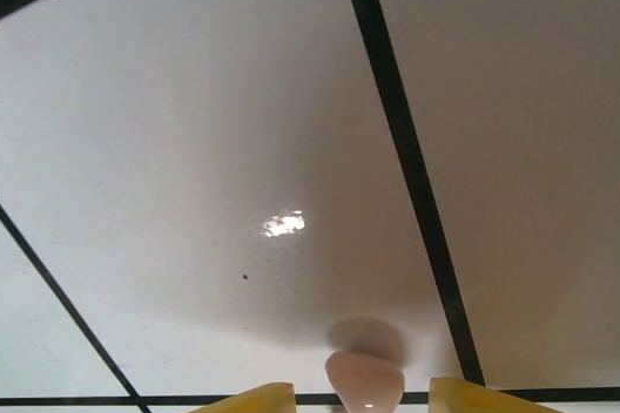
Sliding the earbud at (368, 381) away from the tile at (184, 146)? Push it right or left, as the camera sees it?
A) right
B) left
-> A)
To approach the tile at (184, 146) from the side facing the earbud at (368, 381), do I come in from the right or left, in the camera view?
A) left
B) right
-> B)
